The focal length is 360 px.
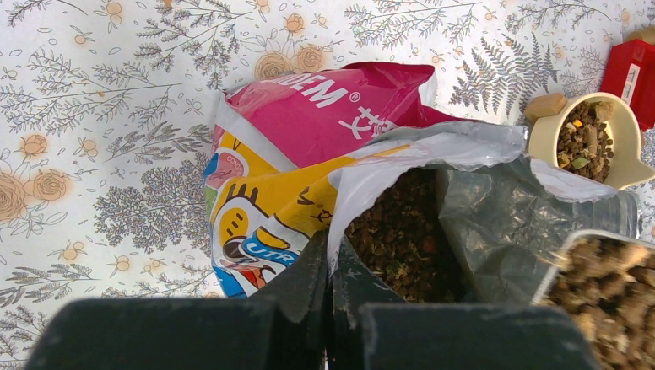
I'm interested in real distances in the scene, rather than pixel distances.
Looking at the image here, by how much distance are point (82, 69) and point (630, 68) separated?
24.38 inches

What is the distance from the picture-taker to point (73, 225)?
0.348 m

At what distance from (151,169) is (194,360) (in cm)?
36.9

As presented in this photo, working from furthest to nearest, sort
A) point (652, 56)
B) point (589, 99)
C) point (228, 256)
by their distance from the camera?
point (652, 56), point (589, 99), point (228, 256)

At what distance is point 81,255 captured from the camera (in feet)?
1.151

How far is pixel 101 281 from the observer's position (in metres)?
0.356

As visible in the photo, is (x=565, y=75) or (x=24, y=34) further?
(x=565, y=75)

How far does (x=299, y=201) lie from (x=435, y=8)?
365 millimetres

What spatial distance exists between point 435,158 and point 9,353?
435 millimetres

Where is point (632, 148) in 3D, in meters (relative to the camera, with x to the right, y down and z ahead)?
(0.368, -0.044, 0.426)

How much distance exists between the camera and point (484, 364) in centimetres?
3.0

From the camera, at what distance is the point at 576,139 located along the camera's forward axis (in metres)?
0.407

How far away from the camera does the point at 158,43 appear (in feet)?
1.169

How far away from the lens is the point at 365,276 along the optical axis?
0.094 m

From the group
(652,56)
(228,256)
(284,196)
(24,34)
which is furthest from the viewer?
(652,56)

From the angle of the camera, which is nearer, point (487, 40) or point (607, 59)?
point (487, 40)

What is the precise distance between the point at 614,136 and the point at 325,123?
436 mm

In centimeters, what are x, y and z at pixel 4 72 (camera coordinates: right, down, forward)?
(-28.9, -10.0, 33.1)

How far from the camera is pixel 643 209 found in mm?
497

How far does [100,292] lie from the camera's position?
35.6 cm

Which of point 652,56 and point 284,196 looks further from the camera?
point 652,56

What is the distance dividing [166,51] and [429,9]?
0.288 metres

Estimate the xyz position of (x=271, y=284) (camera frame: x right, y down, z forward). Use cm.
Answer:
(-1.4, 2.5, 8.9)
